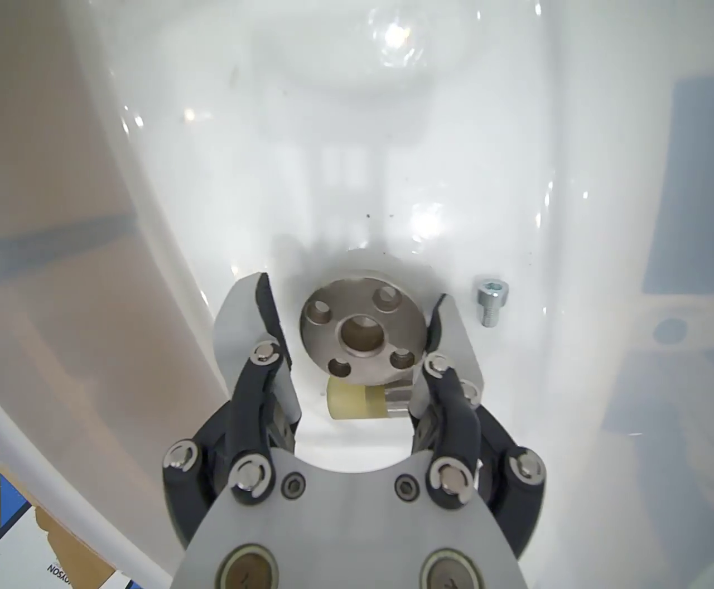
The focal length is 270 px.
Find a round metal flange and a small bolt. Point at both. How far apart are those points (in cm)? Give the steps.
Round metal flange: at (361, 334), depth ≈ 12.4 cm
Small bolt: at (491, 298), depth ≈ 11.4 cm
Offset across the image ≈ 5.8 cm
Depth offset = 12.4 − 11.4 = 1.0 cm
Straight-line distance = √(offset across the image² + depth offset²) = √(5.8² + 1.0²) = 5.9 cm
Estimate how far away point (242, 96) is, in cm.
10.1
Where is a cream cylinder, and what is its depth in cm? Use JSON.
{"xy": [355, 401], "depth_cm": 14.0}
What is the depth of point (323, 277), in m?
0.13
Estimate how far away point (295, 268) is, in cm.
12.8
